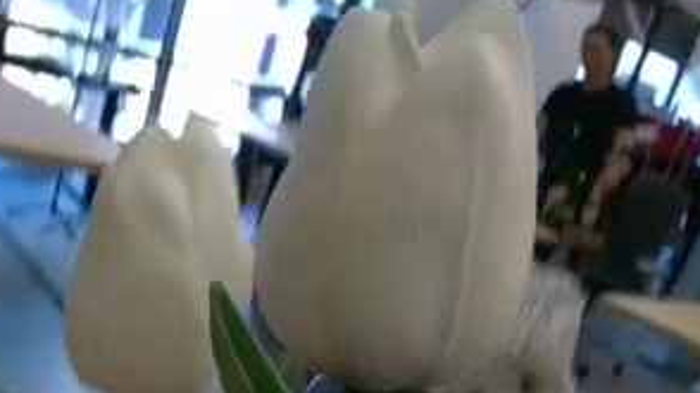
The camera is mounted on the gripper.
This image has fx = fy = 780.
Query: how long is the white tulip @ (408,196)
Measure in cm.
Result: 4.9 centimetres
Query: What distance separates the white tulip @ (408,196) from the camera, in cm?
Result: 9.4 centimetres
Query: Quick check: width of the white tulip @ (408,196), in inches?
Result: 1.3 inches
